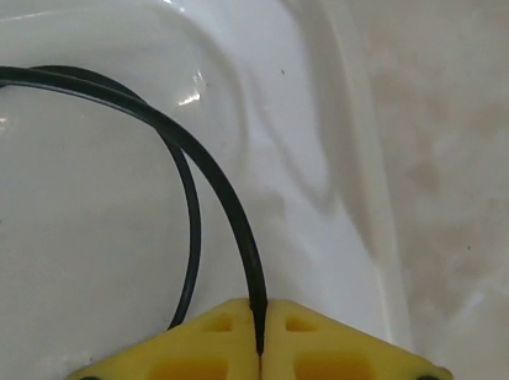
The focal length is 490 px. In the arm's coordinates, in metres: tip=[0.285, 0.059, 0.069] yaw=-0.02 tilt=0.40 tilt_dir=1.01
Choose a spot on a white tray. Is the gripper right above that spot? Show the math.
White tray: at (22, 246)
Going straight down, the gripper lands at: (215, 239)
Gap right in the picture ≈ -0.055 m
Gap up in the picture ≈ 0.001 m
Picture right, in the arm's axes = (cos(yaw), sin(yaw)) = (cos(-0.02), sin(-0.02)) = (1.000, -0.020)
Picture up, in the arm's axes = (-sin(yaw), cos(yaw)) = (0.020, 1.000)
Move = gap right × picture right + gap up × picture up = -0.055 × (1.000, -0.020) + 0.001 × (0.020, 1.000) = (-0.055, 0.002) m
Target = tip + move = (0.285, 0.059) + (-0.055, 0.002) = (0.230, 0.061) m
Length of the move = √((-0.055)² + 0.002²) = 0.055 m
Lined up (within 0.02 m)? 0.055 ≥ 0.02, so no
